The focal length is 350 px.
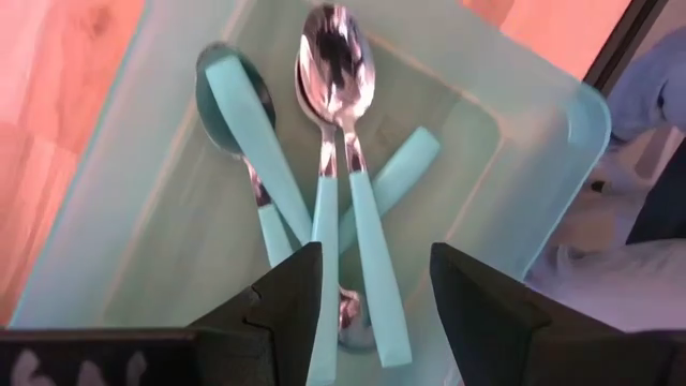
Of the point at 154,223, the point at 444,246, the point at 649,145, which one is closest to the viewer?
the point at 444,246

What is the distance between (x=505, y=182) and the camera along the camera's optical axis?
218 millimetres

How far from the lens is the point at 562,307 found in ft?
0.21

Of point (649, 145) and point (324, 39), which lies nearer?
point (324, 39)

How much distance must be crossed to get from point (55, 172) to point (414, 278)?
0.22 metres

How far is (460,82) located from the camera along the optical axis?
7.96 inches

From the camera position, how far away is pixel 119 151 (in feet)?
0.62

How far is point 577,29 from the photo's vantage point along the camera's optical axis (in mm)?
204

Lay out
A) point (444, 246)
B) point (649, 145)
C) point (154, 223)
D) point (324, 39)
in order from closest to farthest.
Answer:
point (444, 246)
point (324, 39)
point (154, 223)
point (649, 145)

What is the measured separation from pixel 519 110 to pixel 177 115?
0.20 meters

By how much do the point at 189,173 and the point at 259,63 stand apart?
7.2 cm

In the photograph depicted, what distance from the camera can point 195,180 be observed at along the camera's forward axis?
0.20m

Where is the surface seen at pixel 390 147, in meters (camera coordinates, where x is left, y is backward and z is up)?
(-0.026, -0.205, 0.029)

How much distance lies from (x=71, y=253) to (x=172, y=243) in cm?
5.6

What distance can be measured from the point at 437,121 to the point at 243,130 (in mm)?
111

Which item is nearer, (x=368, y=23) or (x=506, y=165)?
(x=368, y=23)

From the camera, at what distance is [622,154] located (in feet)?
3.48

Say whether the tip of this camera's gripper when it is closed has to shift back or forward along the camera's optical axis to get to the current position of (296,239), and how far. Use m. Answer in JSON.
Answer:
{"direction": "forward", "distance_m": 0.085}

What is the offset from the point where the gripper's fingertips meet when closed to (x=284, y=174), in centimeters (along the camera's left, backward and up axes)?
(4.2, -7.4, 3.1)

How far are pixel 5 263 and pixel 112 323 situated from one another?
0.07m

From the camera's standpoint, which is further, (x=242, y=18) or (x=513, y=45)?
(x=513, y=45)

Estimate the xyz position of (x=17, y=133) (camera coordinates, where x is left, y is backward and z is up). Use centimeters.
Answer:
(17.3, -18.1, 3.3)

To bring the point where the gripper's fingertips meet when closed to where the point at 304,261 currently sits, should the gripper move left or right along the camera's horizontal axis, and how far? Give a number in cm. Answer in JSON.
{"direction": "left", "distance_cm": 2.1}

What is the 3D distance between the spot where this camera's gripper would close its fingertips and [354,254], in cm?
10.0

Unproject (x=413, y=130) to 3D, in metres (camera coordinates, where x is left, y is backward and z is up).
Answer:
(-0.040, -0.205, 0.039)

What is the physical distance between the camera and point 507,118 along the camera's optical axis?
21.0 centimetres

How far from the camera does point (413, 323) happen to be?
0.23 metres
